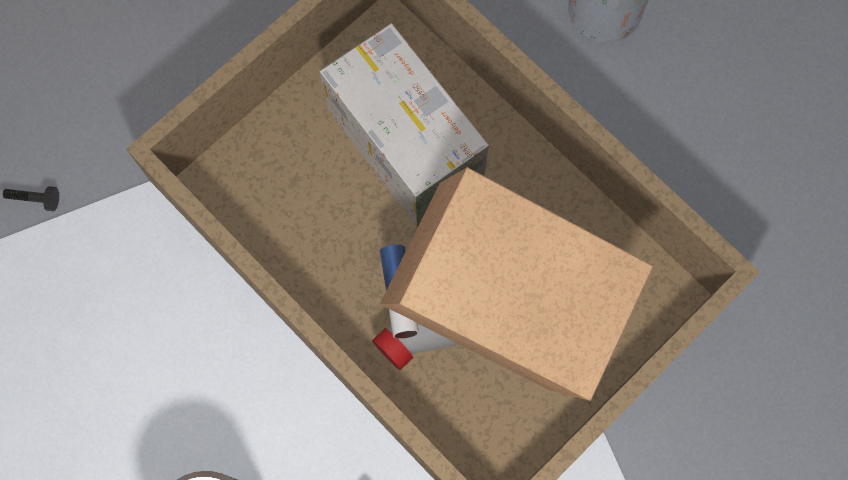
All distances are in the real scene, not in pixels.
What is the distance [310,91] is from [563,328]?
12.46 inches

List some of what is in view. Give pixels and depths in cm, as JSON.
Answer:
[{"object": "box", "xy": [517, 284], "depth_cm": 71.2}]

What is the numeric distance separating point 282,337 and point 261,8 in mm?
276

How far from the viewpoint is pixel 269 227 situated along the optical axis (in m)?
0.880

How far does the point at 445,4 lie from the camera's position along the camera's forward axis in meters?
0.856

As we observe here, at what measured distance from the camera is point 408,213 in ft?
2.867

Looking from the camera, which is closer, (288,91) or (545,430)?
(545,430)

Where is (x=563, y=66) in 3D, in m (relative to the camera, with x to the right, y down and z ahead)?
(0.113, -0.141, 0.920)

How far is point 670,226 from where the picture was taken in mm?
829

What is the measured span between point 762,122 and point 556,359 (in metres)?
0.317

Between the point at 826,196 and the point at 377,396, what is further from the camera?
the point at 826,196

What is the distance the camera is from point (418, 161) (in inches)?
31.88

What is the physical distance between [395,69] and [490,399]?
0.253m

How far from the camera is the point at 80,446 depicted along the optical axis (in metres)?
0.839

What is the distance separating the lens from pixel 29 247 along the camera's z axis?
0.879 metres

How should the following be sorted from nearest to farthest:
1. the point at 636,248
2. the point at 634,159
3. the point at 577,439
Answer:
the point at 577,439
the point at 634,159
the point at 636,248

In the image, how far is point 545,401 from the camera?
84.3 cm

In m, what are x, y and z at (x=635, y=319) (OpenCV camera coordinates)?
(0.160, 0.060, 0.859)
